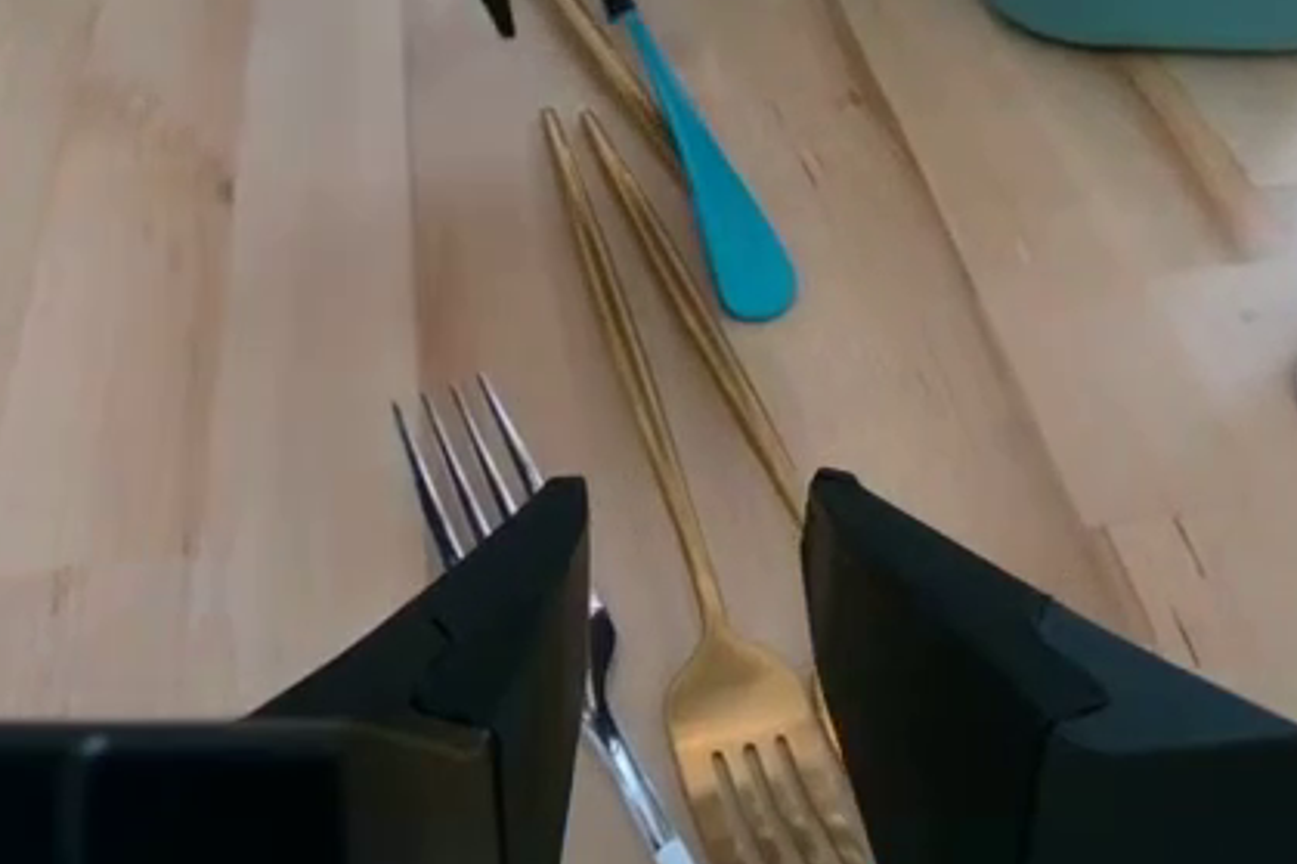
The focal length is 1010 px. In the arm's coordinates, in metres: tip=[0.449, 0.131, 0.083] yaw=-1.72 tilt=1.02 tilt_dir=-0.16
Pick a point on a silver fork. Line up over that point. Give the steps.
Silver fork: at (459, 466)
Going straight down, the gripper lands at: (665, 756)
Error right in the picture ≈ -0.042 m
Error up in the picture ≈ 0.059 m
Picture right, in the arm's axes = (cos(yaw), sin(yaw)) = (cos(-1.72), sin(-1.72)) = (-0.149, -0.989)
Picture up, in the arm's axes = (-sin(yaw), cos(yaw)) = (0.989, -0.149)
Move = error right · picture right + error up · picture up = -0.042 · (-0.149, -0.989) + 0.059 · (0.989, -0.149) = (0.065, 0.033) m
New position = tip + move = (0.449, 0.131) + (0.065, 0.033) = (0.514, 0.164) m
Length of the move = √(0.065² + 0.033²) = 0.073 m
Lined up before the move (within 0.02 m)? 0.073 ≥ 0.02, so no
